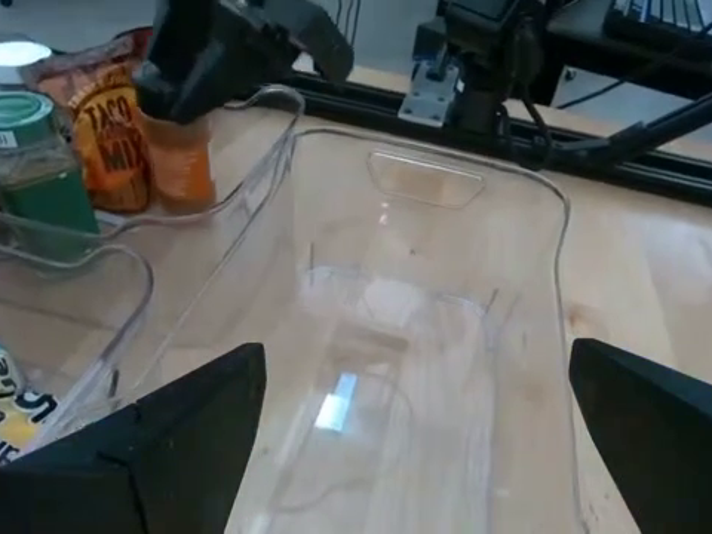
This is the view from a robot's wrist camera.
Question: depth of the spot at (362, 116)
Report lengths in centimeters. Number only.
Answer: 53.5

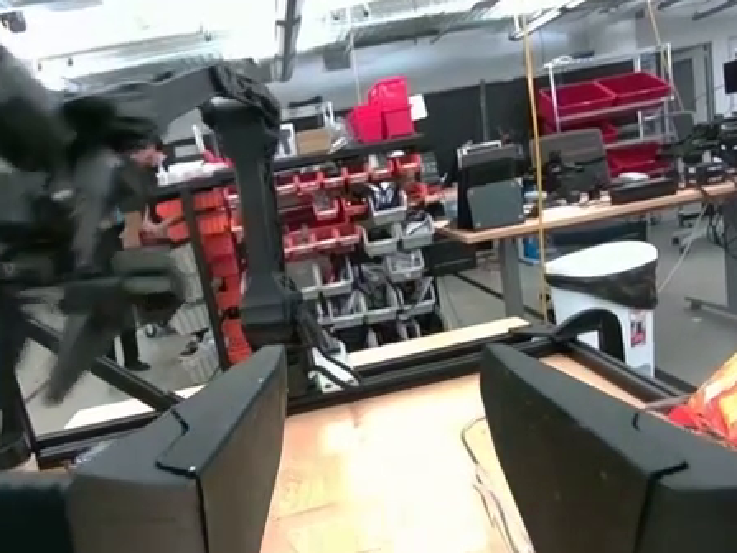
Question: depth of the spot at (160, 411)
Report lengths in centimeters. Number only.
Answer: 69.2

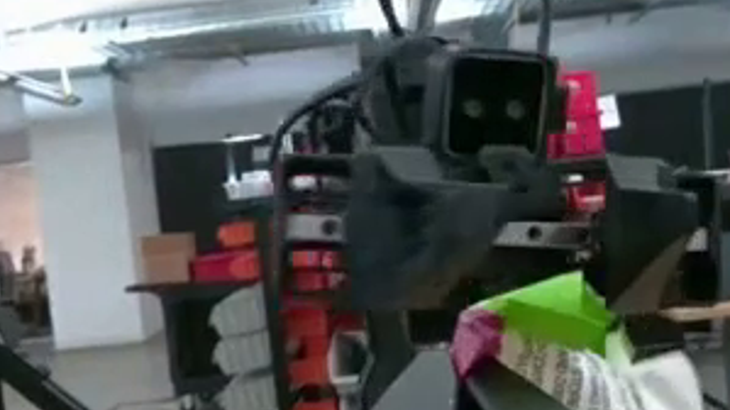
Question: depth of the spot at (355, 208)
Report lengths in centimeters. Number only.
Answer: 29.4

